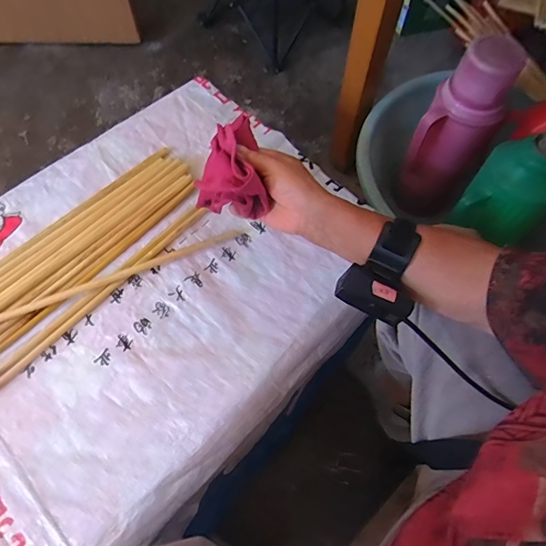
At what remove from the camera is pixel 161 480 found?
451mm

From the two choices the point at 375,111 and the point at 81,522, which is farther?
the point at 375,111

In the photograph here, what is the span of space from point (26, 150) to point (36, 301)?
639 mm

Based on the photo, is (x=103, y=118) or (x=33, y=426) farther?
(x=103, y=118)

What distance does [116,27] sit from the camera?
1.076m

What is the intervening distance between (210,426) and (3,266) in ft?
1.097

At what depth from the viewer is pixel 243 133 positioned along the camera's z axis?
46.7 cm

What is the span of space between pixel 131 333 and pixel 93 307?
0.061m

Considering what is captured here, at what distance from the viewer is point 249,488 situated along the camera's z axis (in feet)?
2.252

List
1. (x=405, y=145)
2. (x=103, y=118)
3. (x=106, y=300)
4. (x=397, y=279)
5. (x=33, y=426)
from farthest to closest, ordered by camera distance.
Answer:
(x=103, y=118) → (x=405, y=145) → (x=106, y=300) → (x=33, y=426) → (x=397, y=279)

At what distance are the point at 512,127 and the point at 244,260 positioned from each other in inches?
17.77

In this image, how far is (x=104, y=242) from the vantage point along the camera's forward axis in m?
0.562

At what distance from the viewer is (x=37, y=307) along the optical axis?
1.720ft

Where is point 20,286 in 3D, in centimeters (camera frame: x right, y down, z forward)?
(-30.9, 1.7, 53.1)

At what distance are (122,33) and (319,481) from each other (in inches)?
43.67

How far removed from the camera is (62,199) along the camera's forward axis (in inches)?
23.74

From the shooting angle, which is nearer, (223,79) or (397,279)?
(397,279)

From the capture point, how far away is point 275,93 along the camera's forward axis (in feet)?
3.559

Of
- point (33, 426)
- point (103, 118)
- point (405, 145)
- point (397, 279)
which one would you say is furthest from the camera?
point (103, 118)

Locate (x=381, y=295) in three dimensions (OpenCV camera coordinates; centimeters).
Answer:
(9.8, 2.1, 39.4)

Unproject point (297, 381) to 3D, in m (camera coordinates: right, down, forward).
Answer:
(0.030, 0.132, 0.525)

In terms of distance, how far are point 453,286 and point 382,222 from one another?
85 millimetres

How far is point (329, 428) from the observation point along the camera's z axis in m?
0.726
